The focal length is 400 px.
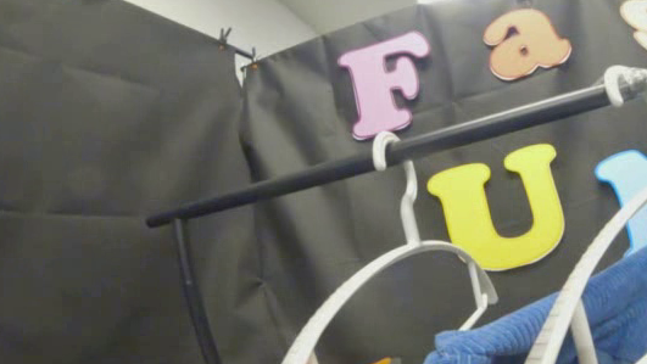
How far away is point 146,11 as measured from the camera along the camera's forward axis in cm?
109.3

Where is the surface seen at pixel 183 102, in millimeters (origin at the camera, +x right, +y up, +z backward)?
(-438, 261, -1121)

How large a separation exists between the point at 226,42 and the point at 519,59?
106.9cm

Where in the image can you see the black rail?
(511, 121)

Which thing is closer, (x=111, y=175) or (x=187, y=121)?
(x=111, y=175)

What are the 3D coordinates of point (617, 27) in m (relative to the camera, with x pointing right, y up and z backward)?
(0.781, 0.483, -0.760)

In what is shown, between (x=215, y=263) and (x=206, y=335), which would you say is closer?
(x=206, y=335)

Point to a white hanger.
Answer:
(608, 261)

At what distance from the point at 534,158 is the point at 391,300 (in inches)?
20.04

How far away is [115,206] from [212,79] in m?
0.639

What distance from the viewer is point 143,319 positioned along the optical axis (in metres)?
0.781

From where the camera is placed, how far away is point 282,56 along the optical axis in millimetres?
1327

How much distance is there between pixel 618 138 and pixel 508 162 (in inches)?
10.75

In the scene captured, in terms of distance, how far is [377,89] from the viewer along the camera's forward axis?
3.643 feet

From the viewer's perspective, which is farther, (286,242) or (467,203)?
(286,242)

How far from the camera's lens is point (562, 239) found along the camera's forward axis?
72.1 cm

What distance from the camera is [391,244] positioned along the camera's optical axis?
3.109ft

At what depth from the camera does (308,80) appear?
48.65 inches

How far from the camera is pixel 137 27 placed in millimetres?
1042
